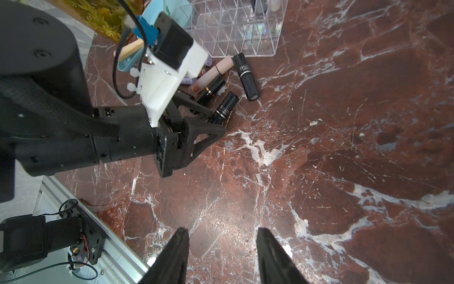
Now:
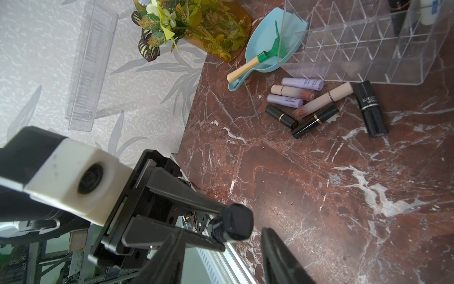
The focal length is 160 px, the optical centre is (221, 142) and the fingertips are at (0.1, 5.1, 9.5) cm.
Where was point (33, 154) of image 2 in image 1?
out of view
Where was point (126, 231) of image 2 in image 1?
out of view
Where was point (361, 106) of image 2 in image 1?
[240, 75]
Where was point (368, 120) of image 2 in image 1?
[245, 85]
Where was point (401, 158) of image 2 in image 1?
[270, 114]
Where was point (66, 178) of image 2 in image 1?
out of view
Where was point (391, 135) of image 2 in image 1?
[262, 97]
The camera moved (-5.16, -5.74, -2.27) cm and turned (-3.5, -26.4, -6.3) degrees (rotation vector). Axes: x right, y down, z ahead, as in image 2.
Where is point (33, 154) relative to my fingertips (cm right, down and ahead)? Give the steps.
In image 1: out of view, so can't triangulate
Depth by eye ~ 8.2 cm
Right of the camera = (x - centre x) * depth / focal length = (33 - 221) * 8.2 / 160 = -9.6 cm
Down from the camera = (y - centre y) * depth / focal length = (154 - 142) * 8.2 / 160 = 0.6 cm
From the fingertips = (right, down, depth) - fingertips = (-9.6, 0.6, 8.2) - (0.1, 5.1, 9.5) = (-9.7, -4.5, -1.3) cm
If I closed now, would that point be between the fingertips? no
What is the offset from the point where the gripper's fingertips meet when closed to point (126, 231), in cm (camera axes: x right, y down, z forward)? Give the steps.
In image 1: out of view, so can't triangulate
Depth by eye ~ 13.0 cm
Right of the camera ~ -7.7 cm
Down from the camera ~ 6.7 cm
From the fingertips = (right, down, depth) - fingertips = (-7.7, 6.7, 13.0) - (0.1, 5.1, 9.5) = (-7.8, 1.6, 3.5) cm
If I closed now, would that point be between the fingertips? no
